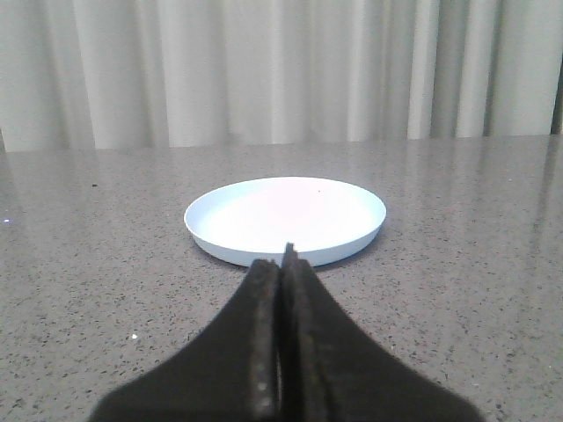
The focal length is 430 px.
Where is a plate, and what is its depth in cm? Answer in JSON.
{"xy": [243, 221], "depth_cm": 42.8}
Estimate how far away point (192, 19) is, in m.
0.686
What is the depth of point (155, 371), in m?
0.066
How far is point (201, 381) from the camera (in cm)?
6.3
